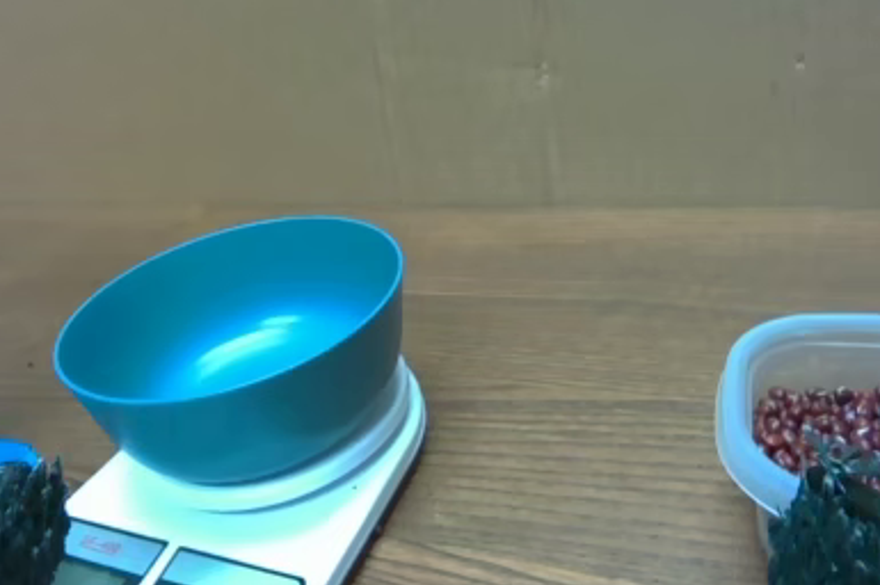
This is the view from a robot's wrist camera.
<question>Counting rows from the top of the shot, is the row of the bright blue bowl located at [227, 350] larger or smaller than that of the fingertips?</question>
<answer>smaller</answer>
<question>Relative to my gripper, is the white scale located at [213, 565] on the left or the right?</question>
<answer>left</answer>
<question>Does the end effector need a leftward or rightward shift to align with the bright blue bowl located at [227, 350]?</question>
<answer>left</answer>
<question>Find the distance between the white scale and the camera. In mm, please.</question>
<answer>approximately 311 mm</answer>
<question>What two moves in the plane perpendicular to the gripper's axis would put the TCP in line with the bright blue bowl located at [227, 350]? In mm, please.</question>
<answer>119 mm left / 166 mm down</answer>
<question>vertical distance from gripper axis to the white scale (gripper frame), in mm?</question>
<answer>187 mm down</answer>
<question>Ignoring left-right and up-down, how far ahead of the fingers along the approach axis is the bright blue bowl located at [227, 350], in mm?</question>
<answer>approximately 283 mm</answer>
